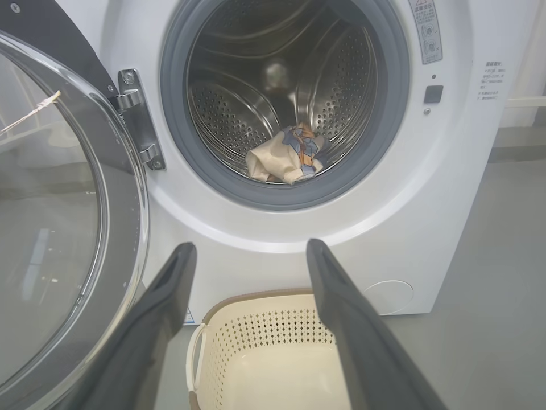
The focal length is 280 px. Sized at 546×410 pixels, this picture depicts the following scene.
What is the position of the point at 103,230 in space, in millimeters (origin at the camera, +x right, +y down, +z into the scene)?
(-180, 27, 284)

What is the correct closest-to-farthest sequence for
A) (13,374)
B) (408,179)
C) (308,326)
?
(13,374) < (408,179) < (308,326)

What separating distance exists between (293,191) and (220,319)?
25.6 centimetres

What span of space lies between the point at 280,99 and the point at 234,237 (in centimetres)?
35.1

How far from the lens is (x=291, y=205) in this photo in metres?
0.440

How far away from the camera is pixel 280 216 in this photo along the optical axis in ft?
1.469

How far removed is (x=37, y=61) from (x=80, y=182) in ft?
0.392

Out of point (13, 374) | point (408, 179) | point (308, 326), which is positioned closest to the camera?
point (13, 374)

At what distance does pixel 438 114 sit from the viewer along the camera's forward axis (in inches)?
14.28

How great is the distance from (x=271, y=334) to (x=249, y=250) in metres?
0.187

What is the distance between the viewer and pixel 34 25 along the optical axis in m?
0.202

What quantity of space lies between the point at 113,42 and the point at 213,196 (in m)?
0.235

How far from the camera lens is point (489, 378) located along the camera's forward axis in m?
0.466

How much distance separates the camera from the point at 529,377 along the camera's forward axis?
46.0 cm

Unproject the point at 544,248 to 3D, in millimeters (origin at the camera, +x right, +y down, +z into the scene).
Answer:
(693, 112, 713)

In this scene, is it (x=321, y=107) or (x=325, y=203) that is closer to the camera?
(x=325, y=203)

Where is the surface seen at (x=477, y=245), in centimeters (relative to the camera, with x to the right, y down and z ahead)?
(53.8, 10.7, 74.3)

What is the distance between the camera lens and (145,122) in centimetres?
34.6

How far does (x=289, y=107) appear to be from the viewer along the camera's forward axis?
2.084 ft

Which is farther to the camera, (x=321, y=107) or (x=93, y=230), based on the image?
(x=321, y=107)

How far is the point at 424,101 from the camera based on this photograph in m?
0.354

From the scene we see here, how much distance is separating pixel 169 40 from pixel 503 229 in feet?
3.112

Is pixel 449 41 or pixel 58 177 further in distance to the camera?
pixel 449 41
